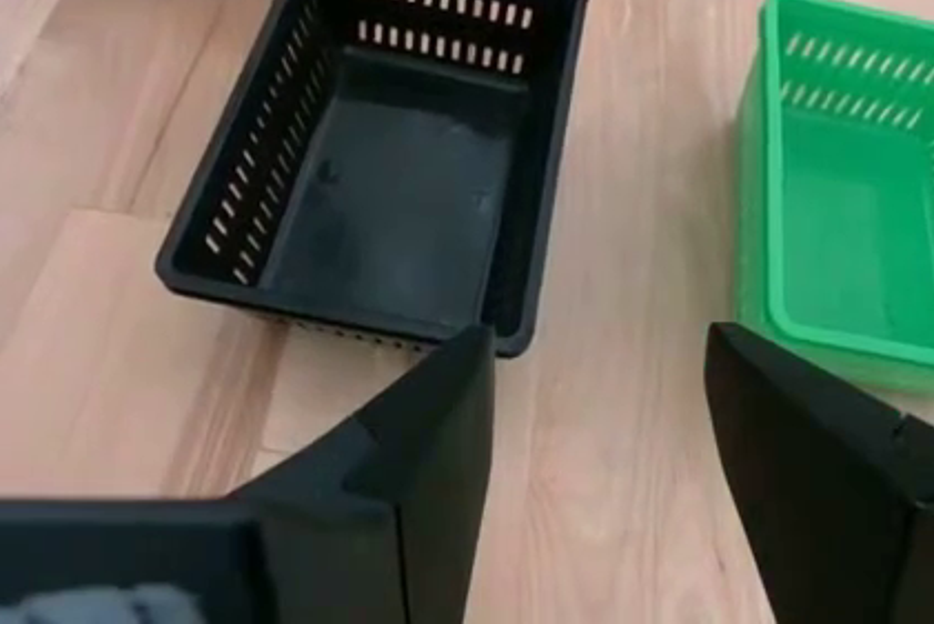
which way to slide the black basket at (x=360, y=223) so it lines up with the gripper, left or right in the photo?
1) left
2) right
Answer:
2
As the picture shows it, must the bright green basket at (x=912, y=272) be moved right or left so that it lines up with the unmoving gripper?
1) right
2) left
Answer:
2
